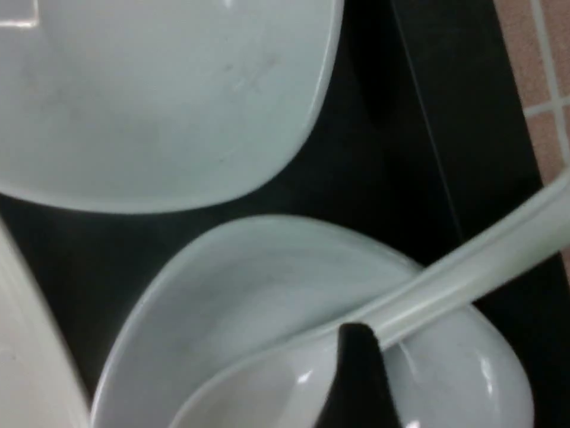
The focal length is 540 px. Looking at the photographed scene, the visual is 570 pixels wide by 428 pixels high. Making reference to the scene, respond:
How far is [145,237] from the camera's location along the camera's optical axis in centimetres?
18.0

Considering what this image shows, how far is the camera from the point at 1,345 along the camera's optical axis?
0.626 ft

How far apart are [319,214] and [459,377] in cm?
6.5

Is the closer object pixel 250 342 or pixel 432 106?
pixel 432 106

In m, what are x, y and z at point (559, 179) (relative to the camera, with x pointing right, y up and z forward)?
(0.066, 0.008, 0.130)

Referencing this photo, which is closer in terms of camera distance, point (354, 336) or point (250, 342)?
point (354, 336)

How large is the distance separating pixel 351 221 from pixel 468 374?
5.7cm

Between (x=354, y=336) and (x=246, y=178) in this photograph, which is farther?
(x=246, y=178)

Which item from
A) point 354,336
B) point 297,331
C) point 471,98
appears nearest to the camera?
point 354,336

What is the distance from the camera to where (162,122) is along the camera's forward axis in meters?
0.169

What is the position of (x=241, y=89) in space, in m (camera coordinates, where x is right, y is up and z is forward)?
(-0.013, 0.037, 0.162)

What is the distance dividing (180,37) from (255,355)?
0.107 metres

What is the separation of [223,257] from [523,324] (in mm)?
88

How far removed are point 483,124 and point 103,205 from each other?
0.108m

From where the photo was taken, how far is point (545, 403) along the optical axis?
0.156 m

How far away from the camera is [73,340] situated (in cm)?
19.2

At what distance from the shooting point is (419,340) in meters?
0.164

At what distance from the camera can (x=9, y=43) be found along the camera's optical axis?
16.8cm

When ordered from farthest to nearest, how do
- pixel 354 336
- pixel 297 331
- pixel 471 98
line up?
pixel 297 331
pixel 471 98
pixel 354 336

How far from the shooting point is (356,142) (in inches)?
6.59

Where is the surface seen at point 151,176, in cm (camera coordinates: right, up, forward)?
(-3.9, 1.1, 16.0)

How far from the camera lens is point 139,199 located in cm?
15.6

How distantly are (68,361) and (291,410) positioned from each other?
78 millimetres
